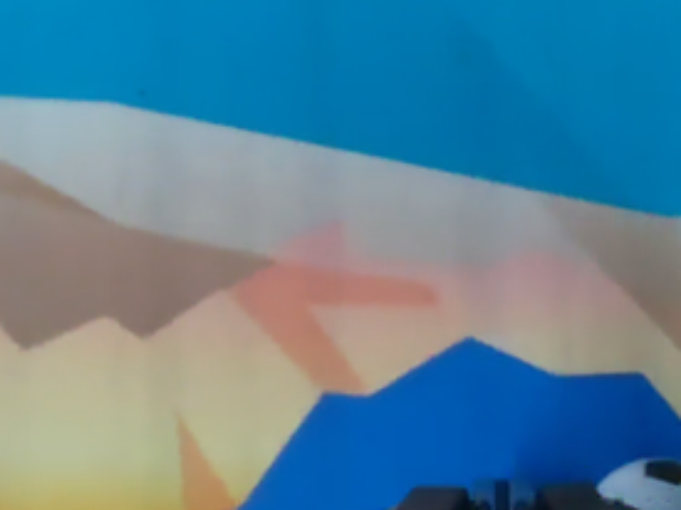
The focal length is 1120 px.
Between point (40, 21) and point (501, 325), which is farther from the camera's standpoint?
point (40, 21)

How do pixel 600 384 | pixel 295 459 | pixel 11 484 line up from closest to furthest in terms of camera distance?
pixel 600 384 → pixel 295 459 → pixel 11 484

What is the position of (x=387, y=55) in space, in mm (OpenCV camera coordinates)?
(12, -51, 286)

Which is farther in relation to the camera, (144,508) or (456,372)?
(144,508)

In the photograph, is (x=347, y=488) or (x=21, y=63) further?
(x=21, y=63)

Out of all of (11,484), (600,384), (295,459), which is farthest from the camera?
(11,484)

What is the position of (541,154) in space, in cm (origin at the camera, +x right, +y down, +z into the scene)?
(4.9, -2.5, 27.4)

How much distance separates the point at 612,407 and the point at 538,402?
0.018 meters

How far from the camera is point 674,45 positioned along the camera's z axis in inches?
10.41

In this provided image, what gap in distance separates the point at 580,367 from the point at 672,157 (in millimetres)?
56

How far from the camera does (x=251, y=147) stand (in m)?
0.296

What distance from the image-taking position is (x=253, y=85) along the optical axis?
296mm

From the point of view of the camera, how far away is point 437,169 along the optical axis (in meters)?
0.282

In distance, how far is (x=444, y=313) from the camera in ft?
0.920

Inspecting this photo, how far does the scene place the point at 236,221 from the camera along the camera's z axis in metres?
0.296

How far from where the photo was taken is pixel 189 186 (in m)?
0.300

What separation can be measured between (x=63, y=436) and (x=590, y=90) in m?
0.162

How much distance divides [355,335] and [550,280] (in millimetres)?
52

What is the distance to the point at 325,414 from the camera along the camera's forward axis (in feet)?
0.947

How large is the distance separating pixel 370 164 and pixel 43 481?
117 mm

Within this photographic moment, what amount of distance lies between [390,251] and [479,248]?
0.023 m

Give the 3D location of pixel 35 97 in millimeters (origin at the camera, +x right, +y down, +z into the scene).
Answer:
(-79, -42, 312)

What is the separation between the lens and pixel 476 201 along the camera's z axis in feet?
0.914
